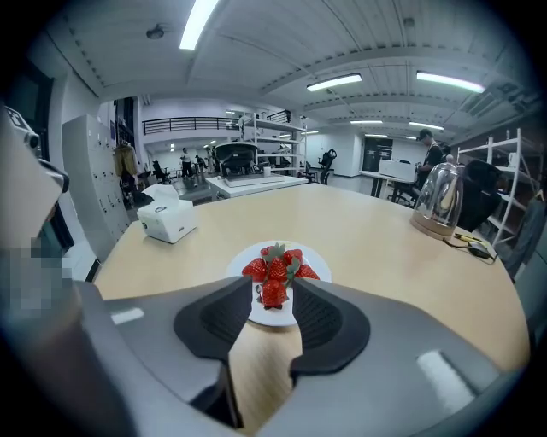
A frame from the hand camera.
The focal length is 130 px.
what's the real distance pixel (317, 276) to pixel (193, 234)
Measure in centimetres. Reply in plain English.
Going straight from pixel (317, 276) to pixel (193, 234) covers 29.4 cm.
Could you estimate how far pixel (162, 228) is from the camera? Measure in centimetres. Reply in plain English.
The distance between the lens and pixel (162, 228) is 22.9 cm.
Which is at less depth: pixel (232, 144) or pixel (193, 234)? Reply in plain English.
From the camera's viewpoint, the closer of pixel (232, 144) and pixel (193, 234) is pixel (193, 234).
